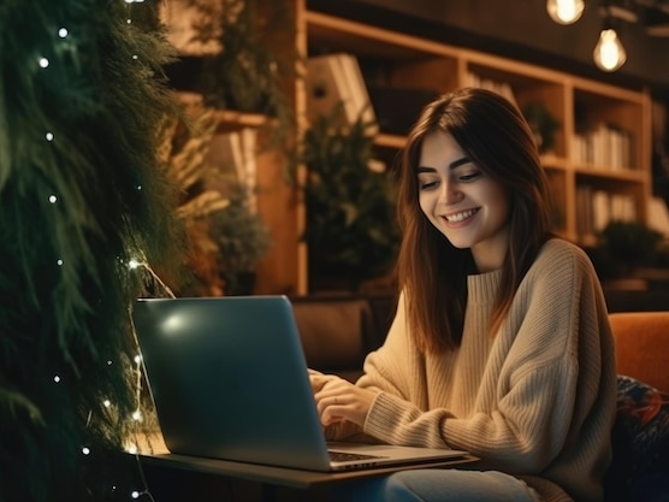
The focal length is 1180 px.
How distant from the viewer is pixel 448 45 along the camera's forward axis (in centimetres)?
474

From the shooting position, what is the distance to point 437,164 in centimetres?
211

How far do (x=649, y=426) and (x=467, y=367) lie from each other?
1.10ft

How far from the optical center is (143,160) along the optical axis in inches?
65.1

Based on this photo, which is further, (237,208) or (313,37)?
(313,37)

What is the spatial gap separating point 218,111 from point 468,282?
4.90ft

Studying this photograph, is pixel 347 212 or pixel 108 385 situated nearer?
pixel 108 385

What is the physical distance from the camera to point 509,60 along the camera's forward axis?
5.12 m

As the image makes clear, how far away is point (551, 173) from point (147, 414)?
3.63 meters

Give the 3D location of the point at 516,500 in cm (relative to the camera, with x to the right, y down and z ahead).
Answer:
(26, 36, 170)

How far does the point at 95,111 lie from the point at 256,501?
1078 mm

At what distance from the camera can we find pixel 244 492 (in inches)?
91.8

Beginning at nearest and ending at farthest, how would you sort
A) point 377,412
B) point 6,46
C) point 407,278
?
point 6,46
point 377,412
point 407,278

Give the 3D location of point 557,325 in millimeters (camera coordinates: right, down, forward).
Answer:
(359, 120, 1901)

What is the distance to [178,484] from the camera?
2.09 metres

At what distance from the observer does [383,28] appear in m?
4.50

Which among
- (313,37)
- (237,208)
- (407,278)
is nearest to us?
(407,278)

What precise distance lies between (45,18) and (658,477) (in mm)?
1295

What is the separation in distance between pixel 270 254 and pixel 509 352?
6.58 feet

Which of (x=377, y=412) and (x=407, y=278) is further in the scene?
(x=407, y=278)

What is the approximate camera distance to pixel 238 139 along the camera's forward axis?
11.9 feet

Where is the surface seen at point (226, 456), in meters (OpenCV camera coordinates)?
(-0.17, 0.32, 1.81)

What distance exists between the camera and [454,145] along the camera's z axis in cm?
209
